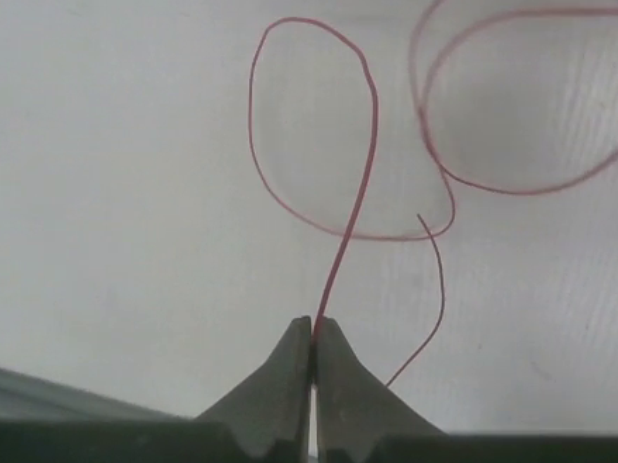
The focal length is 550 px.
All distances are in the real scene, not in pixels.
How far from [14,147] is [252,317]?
0.548ft

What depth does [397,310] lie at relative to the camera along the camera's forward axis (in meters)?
0.268

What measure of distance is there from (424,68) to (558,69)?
5.2 cm

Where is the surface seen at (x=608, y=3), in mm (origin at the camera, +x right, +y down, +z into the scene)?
(111, -84, 204)

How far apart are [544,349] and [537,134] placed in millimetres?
101

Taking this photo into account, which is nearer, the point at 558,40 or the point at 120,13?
the point at 558,40

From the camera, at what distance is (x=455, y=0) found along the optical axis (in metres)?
0.222

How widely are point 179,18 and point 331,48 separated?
0.248ft

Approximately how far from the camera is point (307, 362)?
106mm

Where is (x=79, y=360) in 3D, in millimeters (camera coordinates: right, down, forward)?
(-147, 82, 345)

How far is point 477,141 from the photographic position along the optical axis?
0.762 feet

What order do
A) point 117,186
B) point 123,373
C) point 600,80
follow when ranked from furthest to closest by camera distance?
1. point 123,373
2. point 117,186
3. point 600,80

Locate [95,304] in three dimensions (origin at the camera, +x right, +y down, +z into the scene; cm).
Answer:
(-12.9, 4.4, 32.8)

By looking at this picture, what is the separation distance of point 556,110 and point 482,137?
30mm

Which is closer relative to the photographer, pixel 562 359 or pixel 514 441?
pixel 514 441

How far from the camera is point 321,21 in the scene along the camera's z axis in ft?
0.792

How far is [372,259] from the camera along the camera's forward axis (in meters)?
0.264

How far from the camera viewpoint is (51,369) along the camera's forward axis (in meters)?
0.355

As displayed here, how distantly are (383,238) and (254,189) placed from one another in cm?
6.9

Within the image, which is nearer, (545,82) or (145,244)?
(545,82)

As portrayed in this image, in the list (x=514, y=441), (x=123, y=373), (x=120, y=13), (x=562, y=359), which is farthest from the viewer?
(x=123, y=373)

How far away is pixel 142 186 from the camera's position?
0.294 metres

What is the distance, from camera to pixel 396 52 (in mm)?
234
